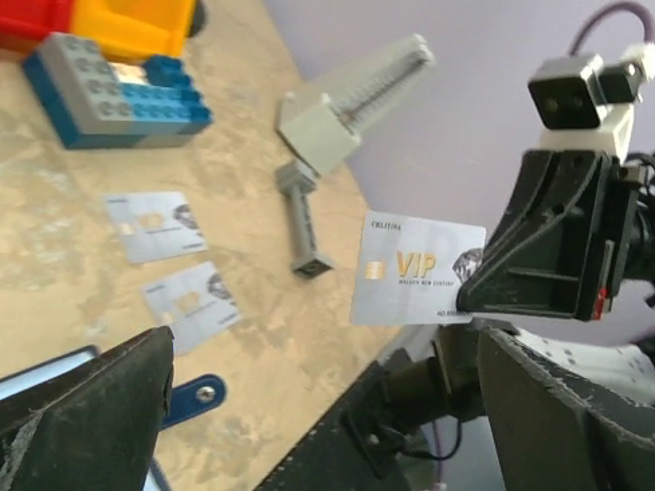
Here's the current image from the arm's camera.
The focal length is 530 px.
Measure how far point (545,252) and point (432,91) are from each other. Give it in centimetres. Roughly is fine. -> 53
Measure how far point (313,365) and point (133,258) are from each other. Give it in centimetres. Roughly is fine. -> 20
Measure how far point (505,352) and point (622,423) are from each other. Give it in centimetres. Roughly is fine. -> 4
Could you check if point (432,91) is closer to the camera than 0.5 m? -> No.
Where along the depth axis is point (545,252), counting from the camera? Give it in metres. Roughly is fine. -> 0.30
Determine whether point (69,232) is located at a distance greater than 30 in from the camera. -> No.
